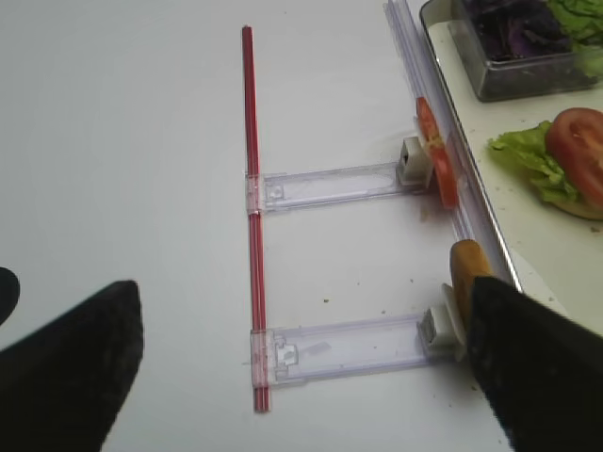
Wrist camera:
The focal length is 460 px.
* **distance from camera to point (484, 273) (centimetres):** 25.4
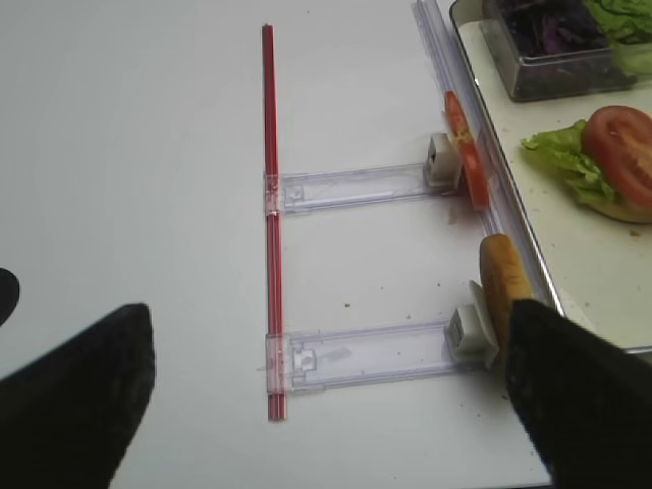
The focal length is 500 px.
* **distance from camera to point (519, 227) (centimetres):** 37.2
